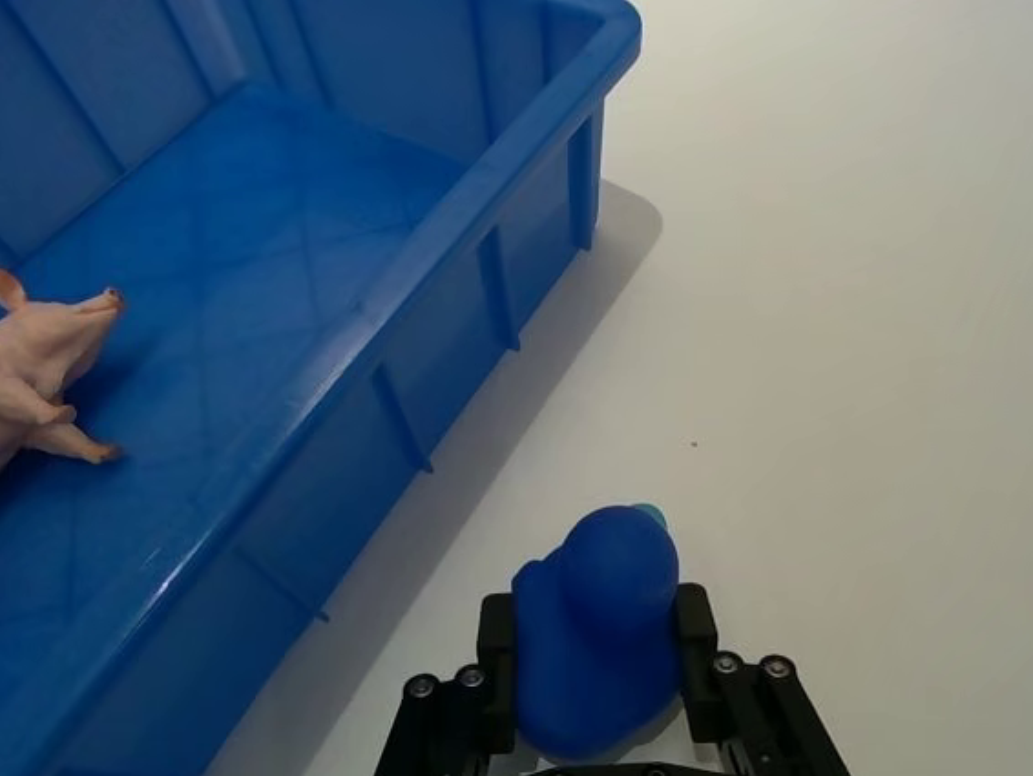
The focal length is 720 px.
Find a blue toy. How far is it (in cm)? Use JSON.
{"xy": [595, 621], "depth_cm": 14.6}
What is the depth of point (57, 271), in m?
0.235
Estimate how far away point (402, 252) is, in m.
0.149
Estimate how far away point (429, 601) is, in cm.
18.7
